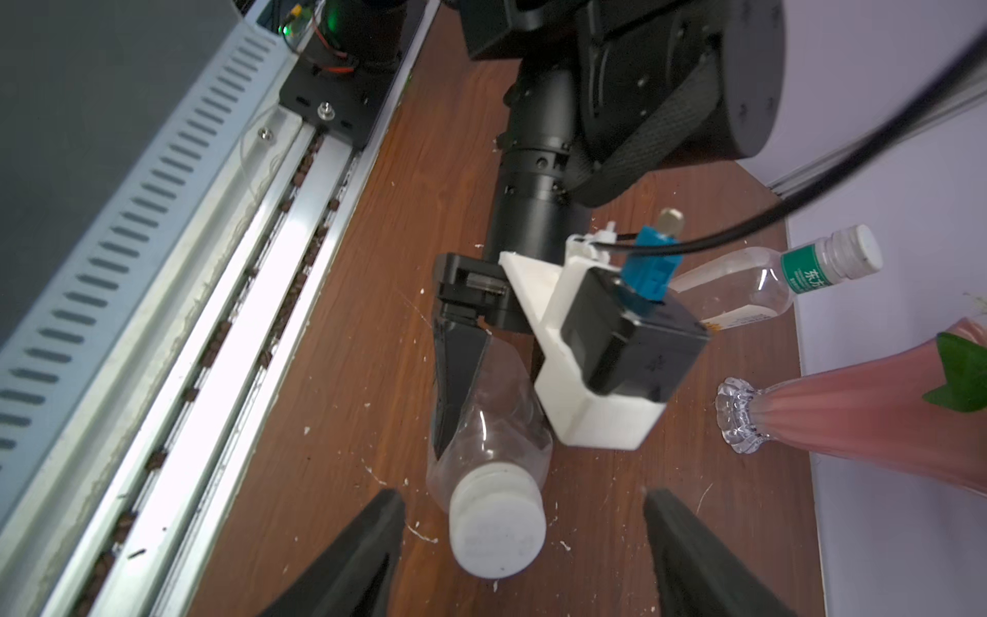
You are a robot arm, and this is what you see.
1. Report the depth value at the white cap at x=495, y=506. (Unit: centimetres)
14.1 cm
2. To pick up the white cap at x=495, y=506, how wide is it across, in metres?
0.040 m
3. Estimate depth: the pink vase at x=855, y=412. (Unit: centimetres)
32.8 cm
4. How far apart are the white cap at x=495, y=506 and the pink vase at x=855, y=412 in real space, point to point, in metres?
0.383 m
